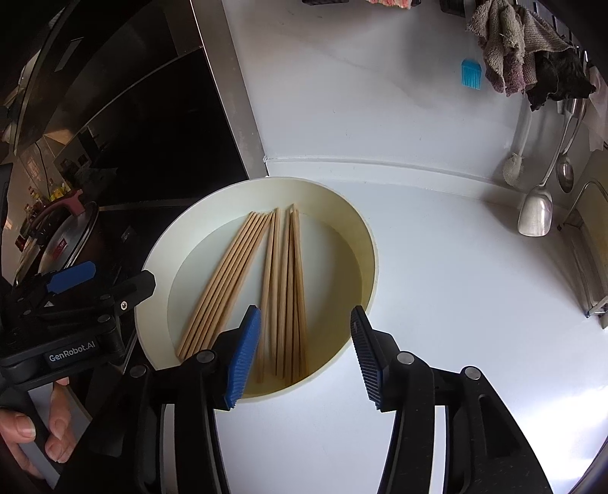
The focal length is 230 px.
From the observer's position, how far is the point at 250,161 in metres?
0.38

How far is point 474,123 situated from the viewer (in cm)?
25.4

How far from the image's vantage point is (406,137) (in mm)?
324

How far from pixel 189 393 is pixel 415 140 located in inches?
16.47

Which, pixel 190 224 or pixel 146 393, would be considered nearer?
pixel 146 393

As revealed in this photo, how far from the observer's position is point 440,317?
24.5 cm

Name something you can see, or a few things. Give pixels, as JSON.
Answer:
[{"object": "metal spatula", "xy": [536, 212]}, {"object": "small blue brush", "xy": [471, 74]}, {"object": "ladle", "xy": [565, 171]}]

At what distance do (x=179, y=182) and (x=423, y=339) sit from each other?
1.639 feet

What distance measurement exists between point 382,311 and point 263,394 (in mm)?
168

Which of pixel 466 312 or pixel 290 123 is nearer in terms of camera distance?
pixel 466 312

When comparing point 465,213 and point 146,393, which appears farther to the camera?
point 465,213

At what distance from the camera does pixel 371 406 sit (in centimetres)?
20.3

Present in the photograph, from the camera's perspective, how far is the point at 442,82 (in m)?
0.22

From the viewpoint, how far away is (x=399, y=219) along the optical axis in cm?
34.4

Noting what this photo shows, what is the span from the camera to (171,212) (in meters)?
0.46

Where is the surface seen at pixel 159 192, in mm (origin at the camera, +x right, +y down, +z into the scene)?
(-331, -153, 447)

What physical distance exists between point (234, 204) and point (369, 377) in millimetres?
318

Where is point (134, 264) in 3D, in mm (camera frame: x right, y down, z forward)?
(-288, 9, 322)
